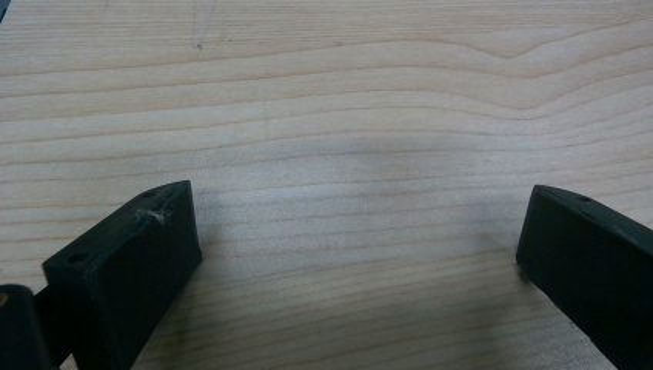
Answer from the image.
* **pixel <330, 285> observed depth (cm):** 9.4
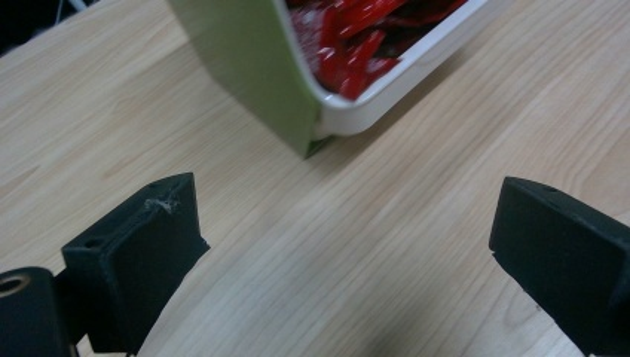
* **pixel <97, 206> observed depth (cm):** 20.5
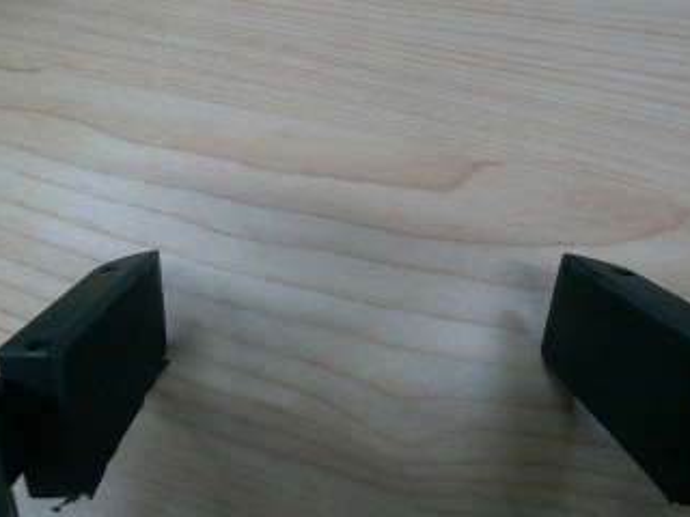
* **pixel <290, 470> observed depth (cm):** 8.9
